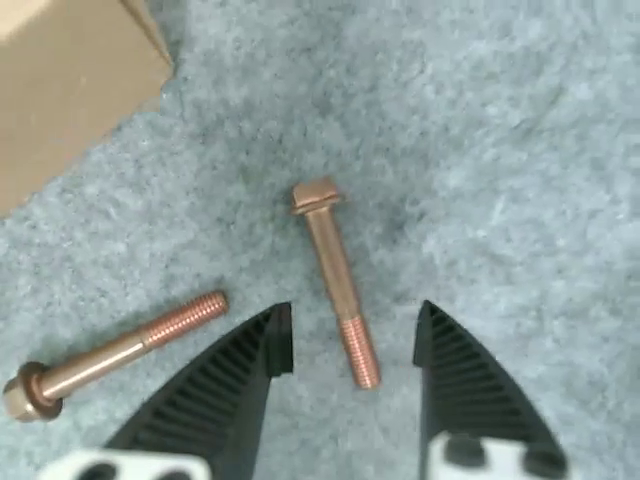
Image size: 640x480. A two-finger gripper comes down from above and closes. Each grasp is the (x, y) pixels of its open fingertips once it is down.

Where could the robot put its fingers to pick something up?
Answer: [[292, 296], [385, 273]]

